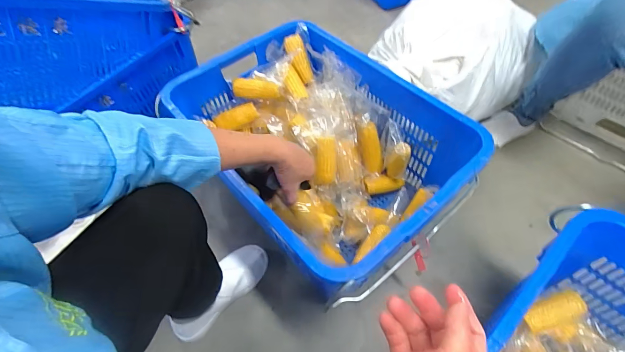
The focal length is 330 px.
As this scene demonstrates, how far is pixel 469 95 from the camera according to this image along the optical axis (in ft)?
2.607

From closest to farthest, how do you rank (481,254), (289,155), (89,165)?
(89,165) → (289,155) → (481,254)

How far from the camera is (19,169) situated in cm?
23.4

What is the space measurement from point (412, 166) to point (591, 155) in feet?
1.753

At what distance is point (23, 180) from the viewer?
0.240 m

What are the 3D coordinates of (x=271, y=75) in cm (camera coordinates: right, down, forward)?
(-9.9, -24.6, 81.7)

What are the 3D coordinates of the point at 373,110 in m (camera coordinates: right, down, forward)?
(0.146, -0.159, 0.805)

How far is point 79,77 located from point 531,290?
3.070ft

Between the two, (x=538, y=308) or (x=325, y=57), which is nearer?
(x=538, y=308)

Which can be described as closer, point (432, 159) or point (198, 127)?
point (198, 127)

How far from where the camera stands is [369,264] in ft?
1.615

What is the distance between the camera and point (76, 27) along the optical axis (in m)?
0.680

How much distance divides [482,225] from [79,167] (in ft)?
3.047

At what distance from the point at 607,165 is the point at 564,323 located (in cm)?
56.0

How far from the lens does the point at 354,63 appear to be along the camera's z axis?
2.629 ft

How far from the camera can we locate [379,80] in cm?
78.0

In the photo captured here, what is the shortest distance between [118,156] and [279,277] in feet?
1.781

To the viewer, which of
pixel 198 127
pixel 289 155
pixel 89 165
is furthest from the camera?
pixel 289 155

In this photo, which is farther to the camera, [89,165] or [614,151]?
[614,151]

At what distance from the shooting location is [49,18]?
0.633 m

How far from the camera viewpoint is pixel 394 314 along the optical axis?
0.946ft

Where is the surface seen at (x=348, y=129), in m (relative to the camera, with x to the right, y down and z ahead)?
(0.088, -0.113, 0.819)

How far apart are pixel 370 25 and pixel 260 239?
1.104 meters
